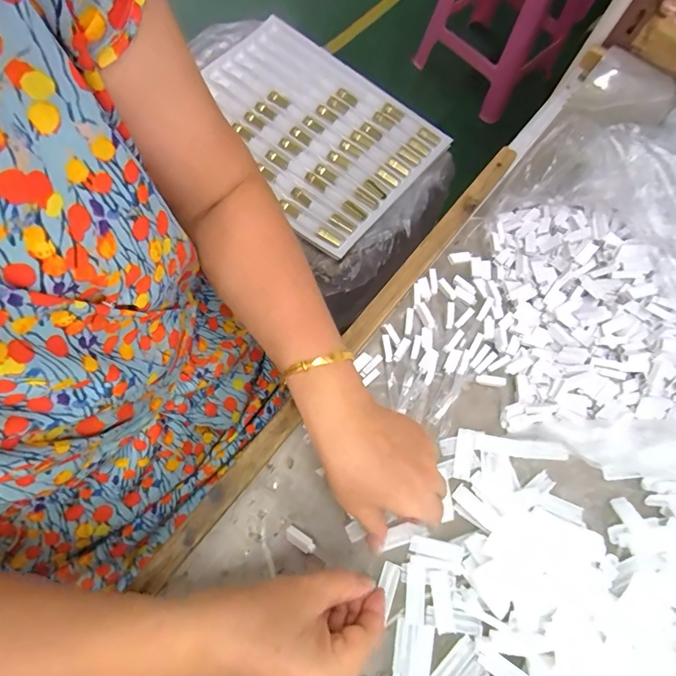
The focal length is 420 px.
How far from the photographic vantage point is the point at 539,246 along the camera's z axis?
0.42 meters

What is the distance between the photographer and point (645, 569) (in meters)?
0.34

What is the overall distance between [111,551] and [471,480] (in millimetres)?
317

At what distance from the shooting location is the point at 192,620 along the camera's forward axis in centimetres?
24.5

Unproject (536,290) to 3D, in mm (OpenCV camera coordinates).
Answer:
(197, -48, 416)

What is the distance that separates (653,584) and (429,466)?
217 millimetres

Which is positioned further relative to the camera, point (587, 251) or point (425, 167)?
point (425, 167)

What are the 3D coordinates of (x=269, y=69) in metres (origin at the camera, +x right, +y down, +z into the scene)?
(-0.122, -0.478, 0.746)

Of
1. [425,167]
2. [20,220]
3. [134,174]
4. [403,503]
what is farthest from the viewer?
[425,167]

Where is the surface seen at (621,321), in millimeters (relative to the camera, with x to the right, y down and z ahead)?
(253, -14, 374)

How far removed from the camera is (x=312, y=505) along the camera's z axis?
0.35 m

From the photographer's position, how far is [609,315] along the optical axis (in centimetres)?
37.7

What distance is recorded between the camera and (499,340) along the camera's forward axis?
1.306 feet

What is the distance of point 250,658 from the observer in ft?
0.78

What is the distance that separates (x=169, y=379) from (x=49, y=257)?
16.5cm

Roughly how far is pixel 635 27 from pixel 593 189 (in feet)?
1.02

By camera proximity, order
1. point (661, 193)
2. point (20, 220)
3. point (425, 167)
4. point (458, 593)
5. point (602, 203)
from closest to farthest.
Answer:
point (20, 220), point (458, 593), point (661, 193), point (602, 203), point (425, 167)

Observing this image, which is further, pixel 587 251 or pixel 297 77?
pixel 297 77

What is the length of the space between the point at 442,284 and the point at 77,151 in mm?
319

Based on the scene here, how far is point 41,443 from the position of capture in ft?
0.80

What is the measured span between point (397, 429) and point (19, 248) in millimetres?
240

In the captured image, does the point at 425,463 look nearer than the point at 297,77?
Yes

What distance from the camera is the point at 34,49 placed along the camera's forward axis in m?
0.16
